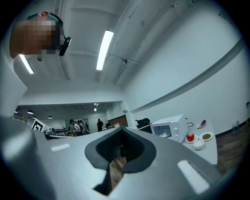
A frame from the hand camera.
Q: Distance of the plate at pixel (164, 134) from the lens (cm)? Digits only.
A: 63.4
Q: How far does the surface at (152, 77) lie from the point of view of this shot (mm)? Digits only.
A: 1700
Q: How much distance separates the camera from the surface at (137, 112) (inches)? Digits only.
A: 102.0
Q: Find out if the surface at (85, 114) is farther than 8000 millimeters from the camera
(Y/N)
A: N.
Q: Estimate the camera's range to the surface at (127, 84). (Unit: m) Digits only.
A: 2.896
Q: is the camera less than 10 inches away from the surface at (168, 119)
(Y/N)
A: N.
